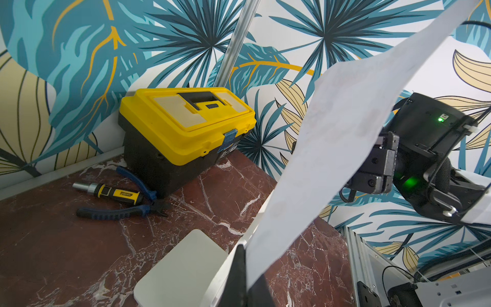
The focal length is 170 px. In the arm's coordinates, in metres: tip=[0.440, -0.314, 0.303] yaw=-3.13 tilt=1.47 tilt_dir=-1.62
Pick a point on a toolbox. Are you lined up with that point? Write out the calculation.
Toolbox: at (186, 125)
Where the gripper would land, going straight down: (245, 250)
Gap right in the picture ≈ -0.078 m
Gap up in the picture ≈ 0.255 m
Picture right, in the arm's axes = (cos(yaw), sin(yaw)) = (cos(-3.13), sin(-3.13)) = (-1.000, -0.012)
Picture up, in the arm's axes = (-sin(yaw), cos(yaw)) = (0.012, -1.000)
Move = gap right * picture right + gap up * picture up = -0.078 * (-1.000, -0.012) + 0.255 * (0.012, -1.000) = (0.081, -0.254) m
Target = tip + move = (0.440, -0.314) + (0.081, -0.254) = (0.521, -0.568) m
Length of the move = sqrt(0.081^2 + (-0.254)^2) = 0.267 m
Lined up (within 0.02 m)? 0.267 >= 0.02, so no
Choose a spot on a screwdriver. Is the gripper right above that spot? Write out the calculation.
Screwdriver: at (111, 191)
Where the gripper would land, going straight down: (245, 250)
Gap right in the picture ≈ -0.160 m
Gap up in the picture ≈ 0.189 m
Picture right, in the arm's axes = (cos(yaw), sin(yaw)) = (cos(-3.13), sin(-3.13)) = (-1.000, -0.012)
Picture up, in the arm's axes = (-sin(yaw), cos(yaw)) = (0.012, -1.000)
Move = gap right * picture right + gap up * picture up = -0.160 * (-1.000, -0.012) + 0.189 * (0.012, -1.000) = (0.162, -0.187) m
Target = tip + move = (0.440, -0.314) + (0.162, -0.187) = (0.602, -0.501) m
Length of the move = sqrt(0.162^2 + (-0.187)^2) = 0.247 m
Lined up (within 0.02 m)? 0.247 >= 0.02, so no
